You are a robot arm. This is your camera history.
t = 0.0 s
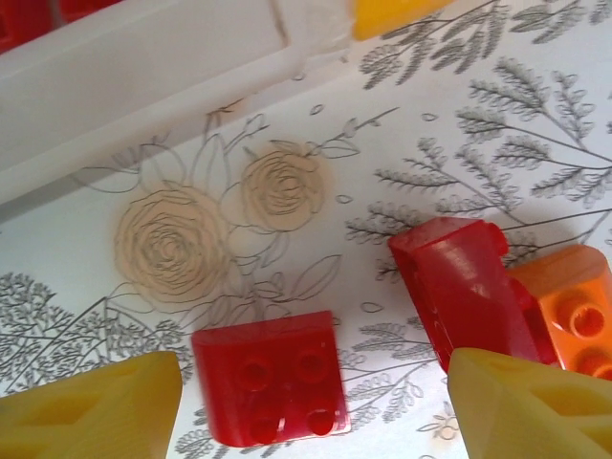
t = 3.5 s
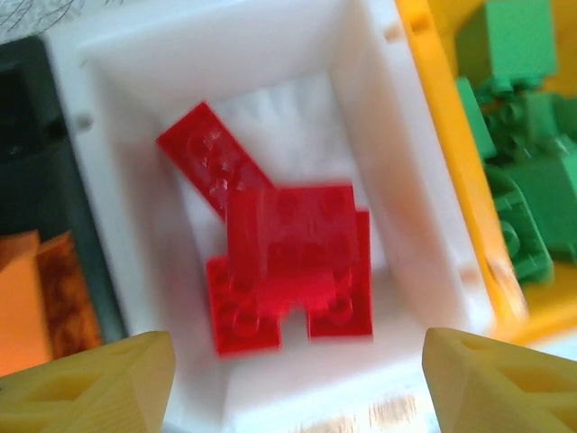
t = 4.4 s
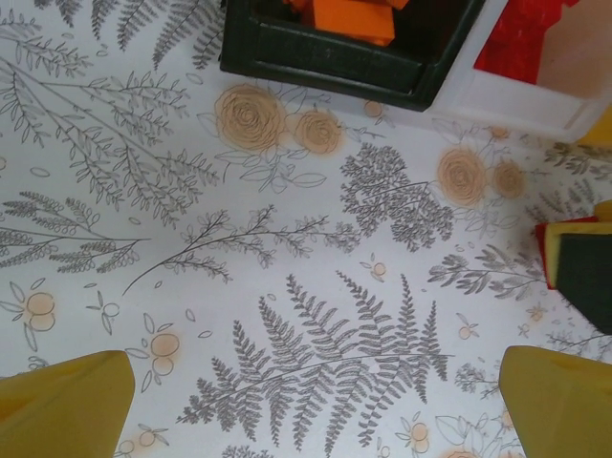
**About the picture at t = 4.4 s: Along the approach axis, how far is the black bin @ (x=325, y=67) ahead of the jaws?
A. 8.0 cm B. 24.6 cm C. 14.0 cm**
C

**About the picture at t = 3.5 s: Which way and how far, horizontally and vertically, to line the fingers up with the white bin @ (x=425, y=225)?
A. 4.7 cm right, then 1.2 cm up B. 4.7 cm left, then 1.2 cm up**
A

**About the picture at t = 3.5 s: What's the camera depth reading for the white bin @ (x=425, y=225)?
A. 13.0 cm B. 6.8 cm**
A

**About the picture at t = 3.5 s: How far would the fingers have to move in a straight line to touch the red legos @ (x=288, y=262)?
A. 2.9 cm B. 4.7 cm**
B

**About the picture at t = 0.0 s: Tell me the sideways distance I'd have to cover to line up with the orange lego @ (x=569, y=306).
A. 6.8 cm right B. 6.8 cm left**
A

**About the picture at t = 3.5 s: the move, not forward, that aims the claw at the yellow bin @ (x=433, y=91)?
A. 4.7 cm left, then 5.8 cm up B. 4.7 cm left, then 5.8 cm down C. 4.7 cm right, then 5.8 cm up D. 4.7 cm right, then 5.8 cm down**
C

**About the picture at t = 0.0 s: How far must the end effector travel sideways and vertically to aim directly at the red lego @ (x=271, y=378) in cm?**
1.3 cm left, then 1.3 cm down

